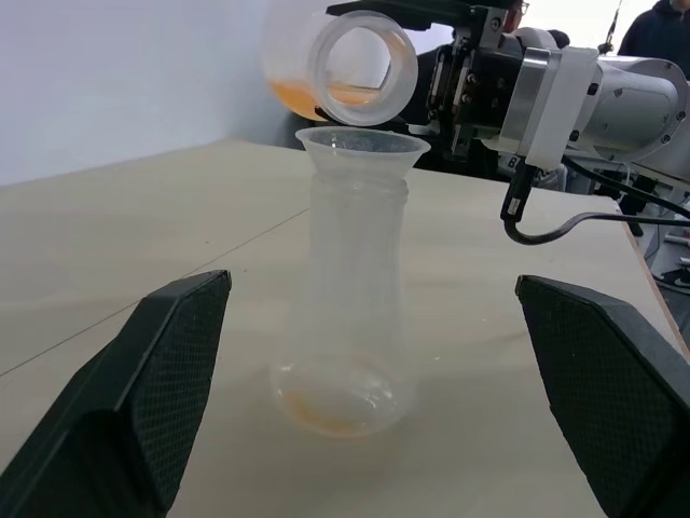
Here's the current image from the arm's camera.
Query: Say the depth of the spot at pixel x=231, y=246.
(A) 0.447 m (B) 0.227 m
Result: (A) 0.447 m
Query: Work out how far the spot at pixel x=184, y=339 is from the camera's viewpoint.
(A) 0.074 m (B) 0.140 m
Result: (A) 0.074 m
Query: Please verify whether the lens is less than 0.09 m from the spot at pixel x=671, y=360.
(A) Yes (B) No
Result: (A) Yes
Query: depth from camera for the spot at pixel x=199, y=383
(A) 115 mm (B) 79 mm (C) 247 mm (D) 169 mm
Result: (B) 79 mm
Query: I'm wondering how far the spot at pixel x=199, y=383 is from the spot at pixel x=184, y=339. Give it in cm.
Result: 1.1 cm.
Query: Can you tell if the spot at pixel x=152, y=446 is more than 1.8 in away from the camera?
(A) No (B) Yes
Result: (B) Yes
